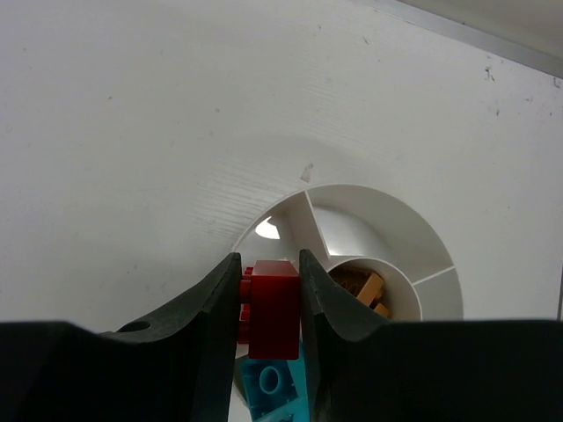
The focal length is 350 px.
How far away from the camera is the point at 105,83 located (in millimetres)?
281

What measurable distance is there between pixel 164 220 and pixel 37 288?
10.4 centimetres

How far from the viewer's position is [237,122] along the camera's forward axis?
29.6cm

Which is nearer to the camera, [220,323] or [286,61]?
[220,323]

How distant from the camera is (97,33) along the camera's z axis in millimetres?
285

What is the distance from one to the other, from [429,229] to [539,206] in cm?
20.9

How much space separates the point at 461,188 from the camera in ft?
1.070

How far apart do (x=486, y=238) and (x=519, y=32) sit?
0.228 metres

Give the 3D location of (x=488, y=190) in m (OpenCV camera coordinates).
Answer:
(0.197, -0.022, 0.331)

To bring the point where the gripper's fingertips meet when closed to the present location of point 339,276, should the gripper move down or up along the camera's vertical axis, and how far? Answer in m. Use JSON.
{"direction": "down", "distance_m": 0.021}

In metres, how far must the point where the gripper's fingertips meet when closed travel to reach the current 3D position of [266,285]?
0.025

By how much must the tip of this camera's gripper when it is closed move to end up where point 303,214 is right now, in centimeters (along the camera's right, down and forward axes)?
(1.7, -1.9, 5.5)

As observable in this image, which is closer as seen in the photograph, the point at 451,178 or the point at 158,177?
the point at 158,177

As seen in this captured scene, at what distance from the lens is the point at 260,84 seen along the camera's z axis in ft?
0.997

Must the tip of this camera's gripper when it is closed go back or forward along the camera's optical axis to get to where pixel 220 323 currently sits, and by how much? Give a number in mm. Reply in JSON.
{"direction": "back", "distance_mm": 52}

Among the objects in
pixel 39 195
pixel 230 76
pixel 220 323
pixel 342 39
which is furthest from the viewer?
pixel 342 39

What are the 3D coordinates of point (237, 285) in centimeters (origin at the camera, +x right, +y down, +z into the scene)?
(-1.7, 2.6, 12.7)

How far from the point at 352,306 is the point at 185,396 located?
4.2 cm

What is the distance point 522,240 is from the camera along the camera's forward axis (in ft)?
1.087

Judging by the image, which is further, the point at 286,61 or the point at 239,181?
the point at 286,61

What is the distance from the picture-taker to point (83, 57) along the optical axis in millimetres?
281

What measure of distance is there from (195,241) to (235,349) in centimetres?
16.6

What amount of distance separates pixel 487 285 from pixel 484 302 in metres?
0.017

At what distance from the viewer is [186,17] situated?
0.300 m

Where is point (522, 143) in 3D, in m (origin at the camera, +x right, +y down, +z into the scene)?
(0.241, -0.070, 0.345)

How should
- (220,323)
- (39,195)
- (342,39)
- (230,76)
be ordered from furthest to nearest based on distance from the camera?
(342,39)
(230,76)
(39,195)
(220,323)

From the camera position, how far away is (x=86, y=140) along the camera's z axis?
27.3 cm
